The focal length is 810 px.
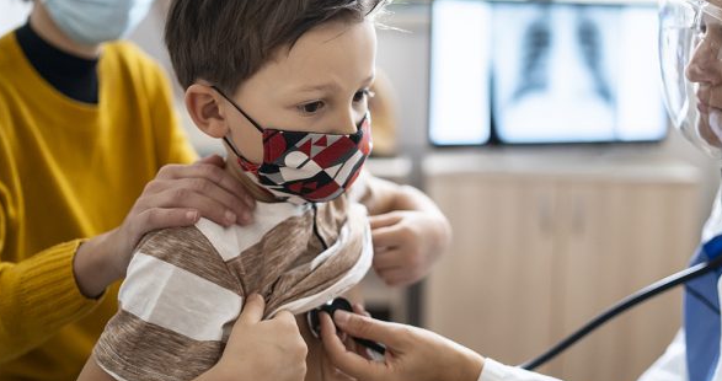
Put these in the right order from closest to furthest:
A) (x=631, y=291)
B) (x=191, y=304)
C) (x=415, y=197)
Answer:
(x=191, y=304)
(x=415, y=197)
(x=631, y=291)

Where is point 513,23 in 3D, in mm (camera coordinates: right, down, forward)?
(523, -572, 2746)

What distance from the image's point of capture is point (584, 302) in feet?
8.67

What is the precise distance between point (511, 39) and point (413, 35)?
0.51 metres

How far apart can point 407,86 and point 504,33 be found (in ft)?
1.82

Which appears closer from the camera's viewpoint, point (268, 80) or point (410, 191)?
point (268, 80)

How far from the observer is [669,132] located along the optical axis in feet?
10.1

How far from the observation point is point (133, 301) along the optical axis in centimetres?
89

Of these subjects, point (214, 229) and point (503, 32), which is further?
point (503, 32)

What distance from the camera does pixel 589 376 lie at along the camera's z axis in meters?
2.36

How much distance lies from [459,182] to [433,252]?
140 cm

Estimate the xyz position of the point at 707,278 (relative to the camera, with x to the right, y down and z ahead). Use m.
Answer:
(0.56, 0.14, 1.29)

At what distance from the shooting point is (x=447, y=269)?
2666mm

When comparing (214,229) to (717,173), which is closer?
(214,229)

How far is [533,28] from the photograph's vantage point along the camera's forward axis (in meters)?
2.76

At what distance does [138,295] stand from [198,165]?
0.69 feet

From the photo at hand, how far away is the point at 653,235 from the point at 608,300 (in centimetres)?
26

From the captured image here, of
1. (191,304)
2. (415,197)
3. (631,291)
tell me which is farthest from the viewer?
(631,291)

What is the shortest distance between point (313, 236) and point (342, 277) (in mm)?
66

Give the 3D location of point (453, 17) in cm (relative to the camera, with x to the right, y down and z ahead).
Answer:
(31, -58, 271)

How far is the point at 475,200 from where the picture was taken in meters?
2.64

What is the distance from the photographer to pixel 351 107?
96 cm

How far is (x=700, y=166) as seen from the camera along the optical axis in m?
3.14
